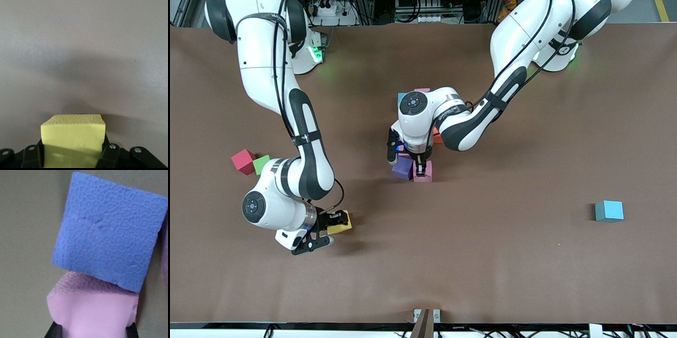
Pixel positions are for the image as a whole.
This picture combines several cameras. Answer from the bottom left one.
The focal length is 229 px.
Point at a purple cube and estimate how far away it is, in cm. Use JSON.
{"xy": [109, 233], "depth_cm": 13.6}
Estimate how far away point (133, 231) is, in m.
0.134
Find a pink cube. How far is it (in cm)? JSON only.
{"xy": [92, 337], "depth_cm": 14.2}
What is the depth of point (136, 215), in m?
0.132
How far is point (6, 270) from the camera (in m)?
0.213
